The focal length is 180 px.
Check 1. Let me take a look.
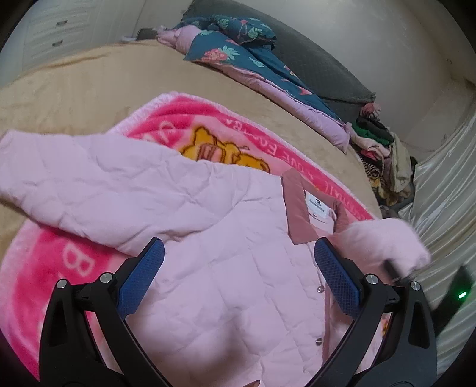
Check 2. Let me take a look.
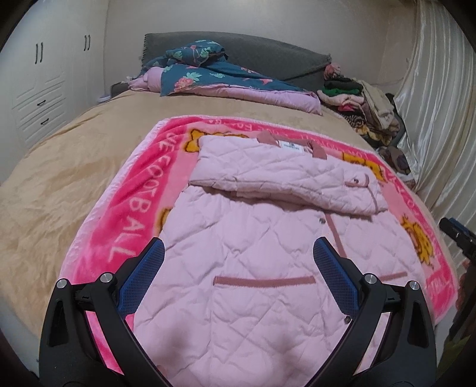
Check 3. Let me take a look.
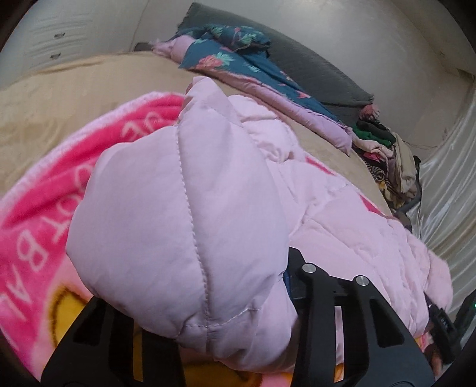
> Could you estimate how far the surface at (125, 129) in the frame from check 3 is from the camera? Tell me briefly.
Roughly 241 millimetres.
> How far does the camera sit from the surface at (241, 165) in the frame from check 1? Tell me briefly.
Roughly 366 millimetres.
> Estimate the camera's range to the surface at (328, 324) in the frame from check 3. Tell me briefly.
Looks like 44 millimetres.
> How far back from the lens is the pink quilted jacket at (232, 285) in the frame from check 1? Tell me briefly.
Roughly 202 millimetres.
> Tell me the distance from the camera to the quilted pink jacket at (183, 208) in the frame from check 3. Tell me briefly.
Roughly 54 millimetres.
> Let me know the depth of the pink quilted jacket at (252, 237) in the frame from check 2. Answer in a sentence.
It's 274 millimetres away.
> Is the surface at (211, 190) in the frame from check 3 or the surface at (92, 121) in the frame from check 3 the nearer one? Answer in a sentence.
The surface at (211, 190) in the frame from check 3 is the nearer one.
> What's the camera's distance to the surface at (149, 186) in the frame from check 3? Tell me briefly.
Approximately 53 millimetres.
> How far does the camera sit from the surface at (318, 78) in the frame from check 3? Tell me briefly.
Roughly 1409 millimetres from the viewpoint.
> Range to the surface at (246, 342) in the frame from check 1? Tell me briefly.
Close to 160 millimetres.
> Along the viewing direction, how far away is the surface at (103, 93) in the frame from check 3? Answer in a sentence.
I'd estimate 343 millimetres.
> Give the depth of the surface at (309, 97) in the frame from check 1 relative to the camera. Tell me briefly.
Close to 1024 millimetres.
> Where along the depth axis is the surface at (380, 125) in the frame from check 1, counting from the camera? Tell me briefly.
About 1343 millimetres from the camera.
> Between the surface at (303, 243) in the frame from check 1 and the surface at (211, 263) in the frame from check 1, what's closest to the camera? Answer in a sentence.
The closer one is the surface at (211, 263) in the frame from check 1.
